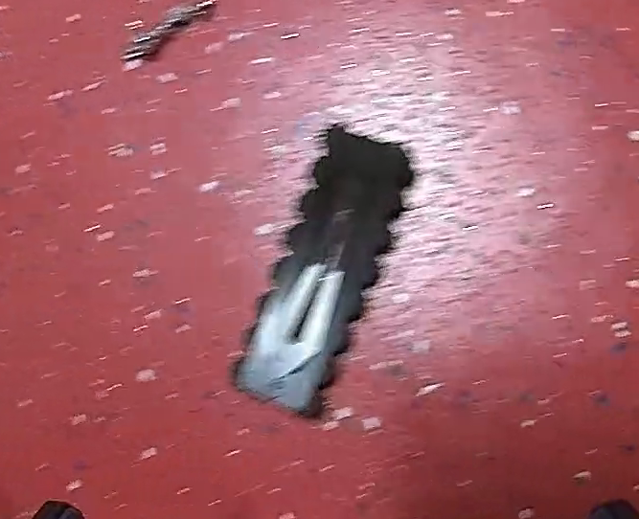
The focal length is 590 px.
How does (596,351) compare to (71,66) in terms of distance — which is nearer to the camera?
(596,351)

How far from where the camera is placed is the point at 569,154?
0.504 ft

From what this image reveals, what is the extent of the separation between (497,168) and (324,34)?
0.228ft

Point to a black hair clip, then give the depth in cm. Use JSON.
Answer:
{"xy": [333, 270], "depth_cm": 16.1}

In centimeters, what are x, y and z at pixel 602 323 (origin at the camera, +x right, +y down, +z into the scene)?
(7.6, 1.5, 14.5)

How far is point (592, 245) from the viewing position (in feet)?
0.487

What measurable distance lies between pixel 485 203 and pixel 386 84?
0.047 meters

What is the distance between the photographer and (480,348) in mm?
153

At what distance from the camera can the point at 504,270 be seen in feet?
0.505

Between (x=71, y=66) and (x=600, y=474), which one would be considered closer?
(x=600, y=474)

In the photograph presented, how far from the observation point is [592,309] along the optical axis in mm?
146

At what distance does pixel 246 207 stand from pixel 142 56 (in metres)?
0.075

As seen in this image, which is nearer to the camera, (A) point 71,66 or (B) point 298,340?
(B) point 298,340

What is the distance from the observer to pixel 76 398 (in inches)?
7.31

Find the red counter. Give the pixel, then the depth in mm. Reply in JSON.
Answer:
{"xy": [638, 165], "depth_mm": 148}

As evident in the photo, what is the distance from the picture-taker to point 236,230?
0.177m

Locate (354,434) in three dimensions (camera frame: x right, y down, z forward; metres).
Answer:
(0.010, 0.048, 0.159)

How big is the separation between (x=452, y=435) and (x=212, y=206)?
9.9 cm

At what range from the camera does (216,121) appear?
0.185 meters
